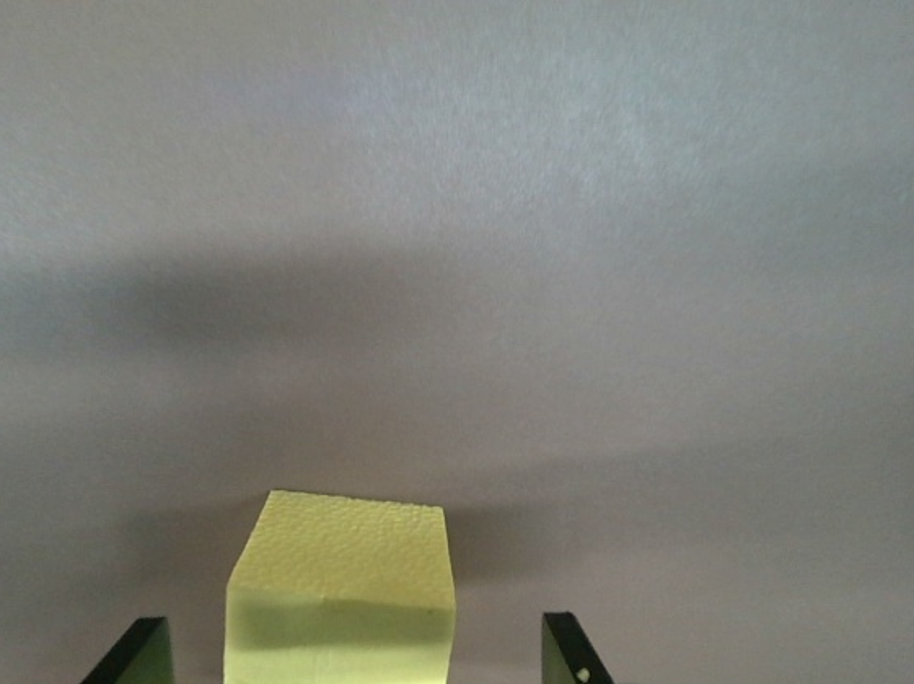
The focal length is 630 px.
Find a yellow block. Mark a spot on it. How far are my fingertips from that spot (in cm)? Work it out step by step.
Where the fingertips would meet: at (358, 622), depth ≈ 16.4 cm
Yellow block: at (339, 595), depth ≈ 16.6 cm
Forward = object depth - fingertip depth = 16.6 - 16.4 = 0.2 cm
Right of the fingertips ≈ -0.5 cm
Down from the fingertips ≈ -0.6 cm
Straight-line distance = √(forward² + right² + down²) = √(0.2² + (-0.5)² + (-0.6)²) = 0.8 cm
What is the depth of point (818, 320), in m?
0.198
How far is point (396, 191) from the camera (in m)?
0.188
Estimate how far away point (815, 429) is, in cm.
20.8
